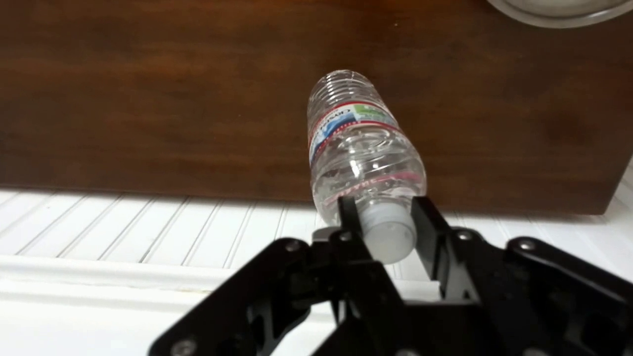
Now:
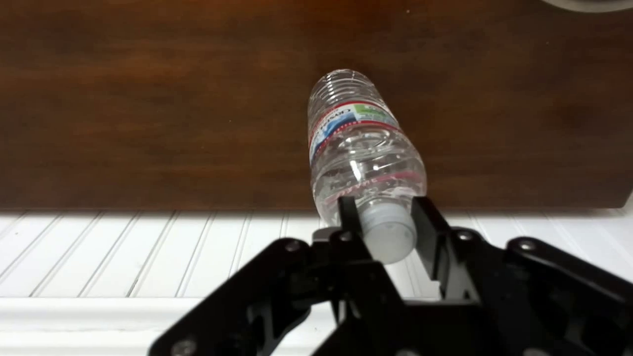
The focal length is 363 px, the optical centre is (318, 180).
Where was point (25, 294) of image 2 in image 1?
[53, 255]
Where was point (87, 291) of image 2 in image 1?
[105, 256]
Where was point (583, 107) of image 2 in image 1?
[558, 116]
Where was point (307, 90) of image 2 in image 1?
[307, 91]
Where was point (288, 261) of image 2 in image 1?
on the gripper
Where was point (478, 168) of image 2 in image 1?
[463, 169]
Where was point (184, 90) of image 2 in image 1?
[202, 86]
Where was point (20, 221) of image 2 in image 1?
[52, 198]
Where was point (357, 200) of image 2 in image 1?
moved
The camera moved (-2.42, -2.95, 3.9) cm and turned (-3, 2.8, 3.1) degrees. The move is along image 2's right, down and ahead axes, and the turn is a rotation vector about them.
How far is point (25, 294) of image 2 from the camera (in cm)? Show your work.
In image 1: (53, 255)
Lens distortion: small
Corrected for the turn = (53, 255) rotated by (3, -2.8, -3.1) degrees = (32, 253)
Shift in y = 253 − 294 = -41 px
Pixels from centre = 253 − 180 = 73 px
Depth = (focal length × move down − pixels from centre × move ahead) / shift = (363 × (-2.95) − 73 × 3.9) / (-41) = (-1070.85 − 284.7) / (-41) = -1355.55 / (-41) = 33.1 cm
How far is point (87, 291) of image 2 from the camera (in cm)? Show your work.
In image 1: (105, 256)
Lens distortion: small
Corrected for the turn = (105, 256) rotated by (3, -2.8, -3.1) degrees = (87, 250)
Shift in y = 250 − 291 = -41 px
Pixels from centre = 250 − 180 = 70 px
Depth = (focal length × move down − pixels from centre × move ahead) / shift = (363 × (-2.95) − 70 × 3.9) / (-41) = (-1070.85 − 273) / (-41) = -1343.85 / (-41) = 32.8 cm
